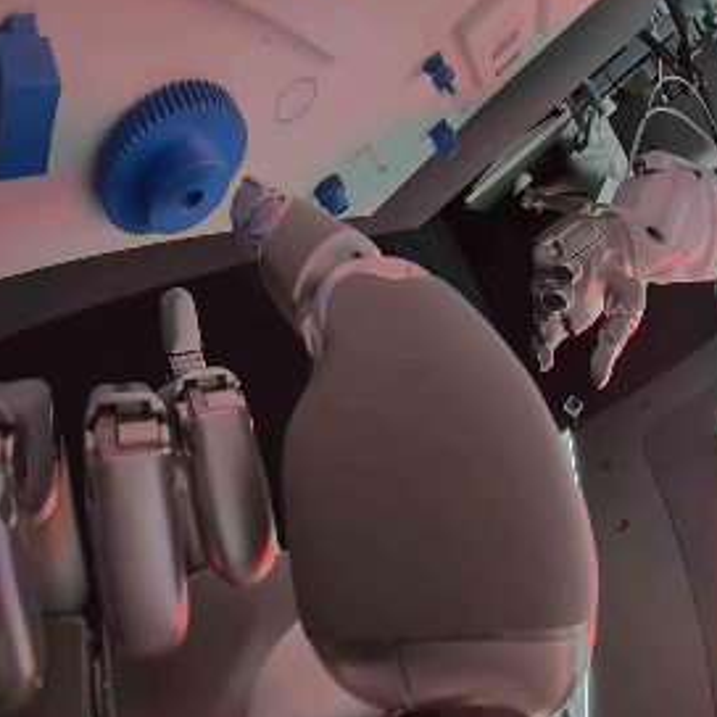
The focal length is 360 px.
**Would you say the gear seen at (172, 156) is behind point (56, 25), depth-wise, from the camera's view? Yes or no?**
yes

**Would you say the small blue block seen at (25, 96) is behind point (191, 254), depth-wise, from the camera's view? Yes or no?**
no

**Would you say point (114, 230) is behind point (125, 201), depth-wise, from the camera's view? Yes or no?**
yes

